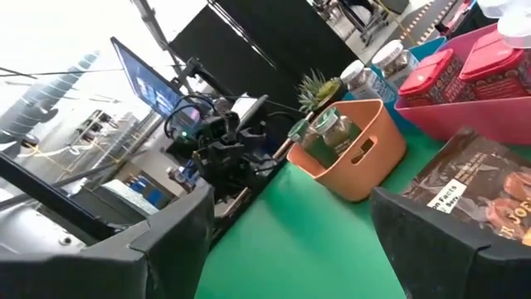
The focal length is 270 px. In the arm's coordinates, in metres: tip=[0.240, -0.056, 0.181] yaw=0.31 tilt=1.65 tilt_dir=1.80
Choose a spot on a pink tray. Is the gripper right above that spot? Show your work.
Pink tray: at (499, 117)
Spot straight below the gripper: below the image
Offset right in the image ≈ 0.156 m
Offset up in the image ≈ 0.162 m
Image right, in the arm's axes = (cos(yaw), sin(yaw)) = (cos(0.31), sin(0.31)) = (0.952, 0.305)
Image up, in the arm's axes = (-sin(yaw), cos(yaw)) = (-0.305, 0.952)
Move = offset right · image right + offset up · image up = 0.156 · (0.952, 0.305) + 0.162 · (-0.305, 0.952) = (0.099, 0.202) m
Goal = tip + move = (0.240, -0.056) + (0.099, 0.202) = (0.339, 0.146) m
Length of the move = √(0.099² + 0.202²) = 0.225 m
Lined up (within 0.02 m)? 0.225 ≥ 0.02, so no
